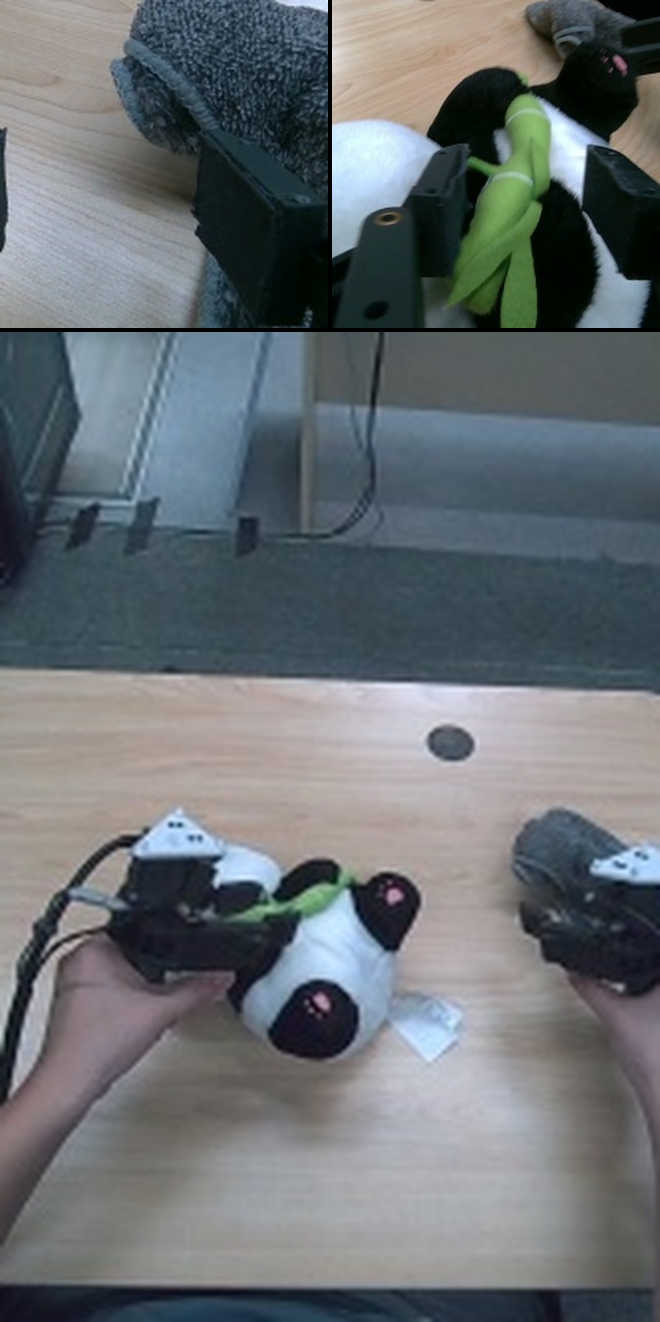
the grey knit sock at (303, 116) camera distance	13.7 centimetres
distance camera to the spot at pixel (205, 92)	13.2 centimetres
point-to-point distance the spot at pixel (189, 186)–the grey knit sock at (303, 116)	5.3 centimetres
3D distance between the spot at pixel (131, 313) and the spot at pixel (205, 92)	7.6 centimetres
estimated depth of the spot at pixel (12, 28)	20.7 centimetres
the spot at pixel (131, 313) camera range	14.8 centimetres
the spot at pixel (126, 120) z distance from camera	18.6 centimetres
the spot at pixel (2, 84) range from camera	18.9 centimetres
